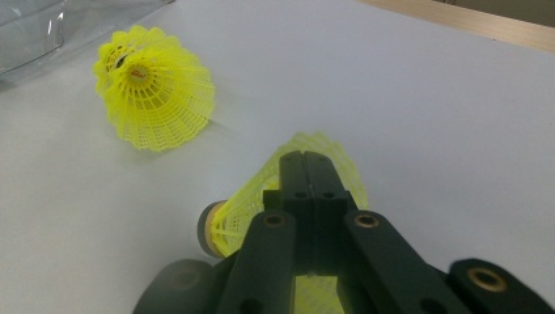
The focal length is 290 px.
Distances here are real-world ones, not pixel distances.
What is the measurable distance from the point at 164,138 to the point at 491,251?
200 millimetres

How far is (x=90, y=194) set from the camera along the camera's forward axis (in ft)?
0.552

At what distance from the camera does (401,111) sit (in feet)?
0.683

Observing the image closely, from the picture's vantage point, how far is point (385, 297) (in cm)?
5.2

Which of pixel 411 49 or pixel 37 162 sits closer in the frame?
pixel 37 162

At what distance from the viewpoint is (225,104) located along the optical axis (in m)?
0.216

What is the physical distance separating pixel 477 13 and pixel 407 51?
16.6cm

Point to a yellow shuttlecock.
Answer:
(249, 203)

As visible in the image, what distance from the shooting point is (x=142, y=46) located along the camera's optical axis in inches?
6.85

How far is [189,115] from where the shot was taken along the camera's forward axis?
0.655 feet

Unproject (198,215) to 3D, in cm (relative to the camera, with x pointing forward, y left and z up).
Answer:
(15.9, 4.4, -3.3)

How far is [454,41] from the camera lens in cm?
26.2

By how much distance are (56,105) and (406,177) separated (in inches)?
10.16

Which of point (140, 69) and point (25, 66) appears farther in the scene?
point (25, 66)

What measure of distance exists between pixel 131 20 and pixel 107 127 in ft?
0.526

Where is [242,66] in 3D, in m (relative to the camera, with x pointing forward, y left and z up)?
(0.245, 0.029, 0.078)

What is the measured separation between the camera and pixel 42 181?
174 mm

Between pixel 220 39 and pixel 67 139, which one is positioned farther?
pixel 220 39
